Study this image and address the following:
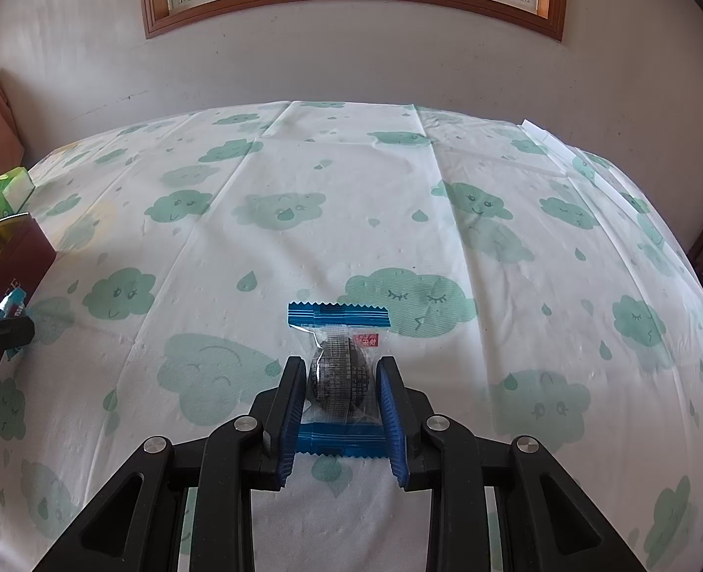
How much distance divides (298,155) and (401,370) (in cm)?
22.0

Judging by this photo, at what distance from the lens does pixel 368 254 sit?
179mm

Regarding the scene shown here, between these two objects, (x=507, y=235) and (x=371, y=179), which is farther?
(x=371, y=179)

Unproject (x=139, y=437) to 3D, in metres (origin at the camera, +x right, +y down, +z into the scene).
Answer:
(-0.096, 0.070, 0.102)

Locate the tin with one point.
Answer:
[6,259]

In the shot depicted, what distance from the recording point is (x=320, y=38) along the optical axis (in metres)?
0.765

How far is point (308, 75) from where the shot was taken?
87.1 cm

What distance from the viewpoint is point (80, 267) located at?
0.559 ft

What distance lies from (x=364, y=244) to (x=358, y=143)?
15.4 cm

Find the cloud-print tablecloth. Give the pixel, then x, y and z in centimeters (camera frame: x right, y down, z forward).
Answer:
(336,198), at (-1.0, -6.3, 21.6)

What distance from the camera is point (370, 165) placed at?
0.251 meters

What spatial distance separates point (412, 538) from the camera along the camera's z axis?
0.084 meters

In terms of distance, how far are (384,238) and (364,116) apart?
9.38 inches

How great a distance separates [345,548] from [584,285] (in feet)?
0.692

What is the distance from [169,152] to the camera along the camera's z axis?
29.3 cm

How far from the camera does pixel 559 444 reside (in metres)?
0.104

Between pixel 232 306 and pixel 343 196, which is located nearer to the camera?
pixel 232 306

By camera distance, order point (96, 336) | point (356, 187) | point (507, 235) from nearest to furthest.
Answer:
point (96, 336) → point (507, 235) → point (356, 187)

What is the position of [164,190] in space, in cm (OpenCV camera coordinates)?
(-17.2, -8.9, 23.3)
